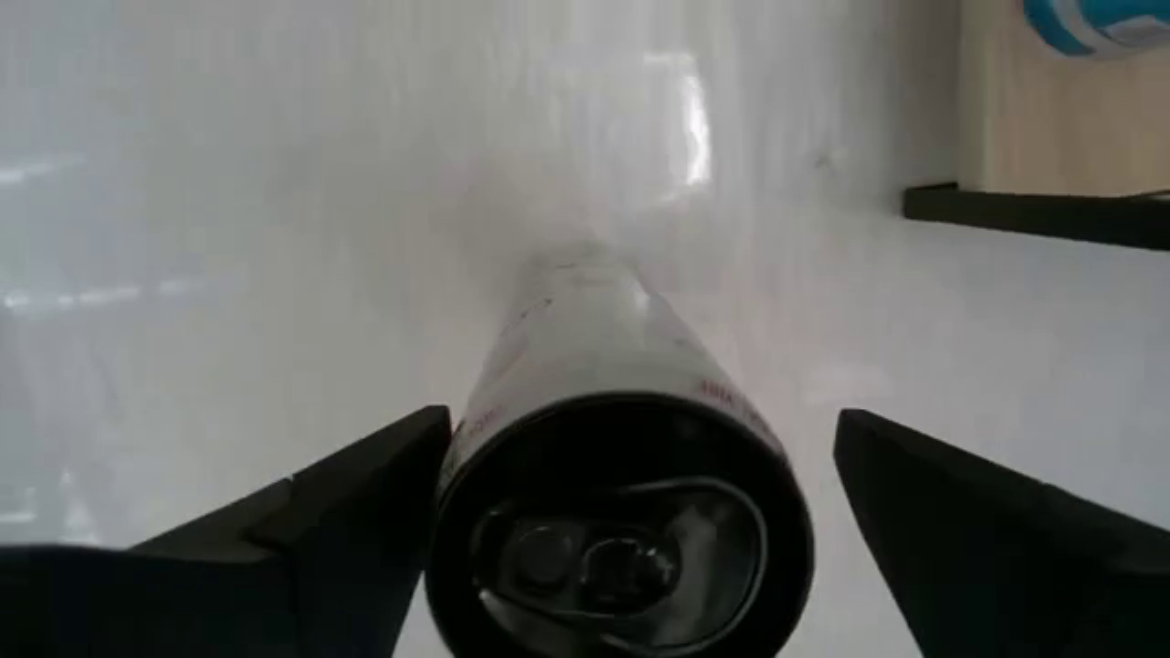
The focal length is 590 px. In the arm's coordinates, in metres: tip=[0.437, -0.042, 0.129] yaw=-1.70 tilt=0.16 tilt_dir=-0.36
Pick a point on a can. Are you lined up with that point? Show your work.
Can: pixel (624, 538)
Spot straight below the gripper: (651, 433)
Gap right in the picture ≈ -0.008 m
Gap up in the picture ≈ -0.002 m
Picture right, in the arm's axes = (cos(yaw), sin(yaw)) = (cos(-1.70), sin(-1.70)) = (-0.129, -0.992)
Picture up, in the arm's axes = (-sin(yaw), cos(yaw)) = (0.992, -0.129)
Move = gap right * picture right + gap up * picture up = -0.008 * (-0.129, -0.992) + (-0.002) * (0.992, -0.129) = (-0.001, 0.008) m
New position = tip + move = (0.437, -0.042) + (-0.001, 0.008) = (0.436, -0.034) m
Length of the move = sqrt((-0.001)^2 + 0.008^2) = 0.008 m
Lined up (within 0.02 m)? 0.008 < 0.02, so yes
